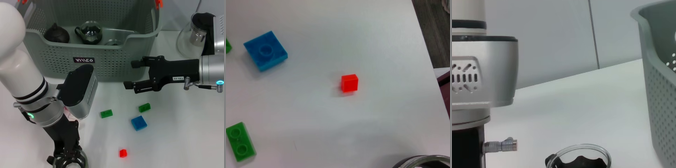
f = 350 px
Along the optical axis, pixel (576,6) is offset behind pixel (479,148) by 42.2 centimeters.
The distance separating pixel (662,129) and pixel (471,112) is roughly 22.2 centimeters.
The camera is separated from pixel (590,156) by 42.7 centimeters.
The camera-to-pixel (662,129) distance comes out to 39.1 centimeters.
